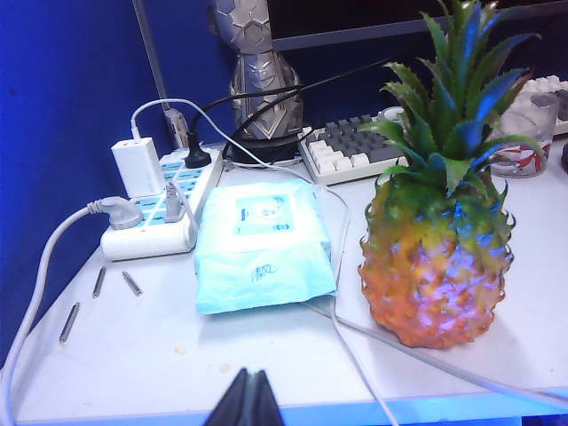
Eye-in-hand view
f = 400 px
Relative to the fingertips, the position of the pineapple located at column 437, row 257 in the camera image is higher.
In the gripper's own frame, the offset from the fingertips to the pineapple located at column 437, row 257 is 4 inches to the right, 2 inches down and 5 inches forward.
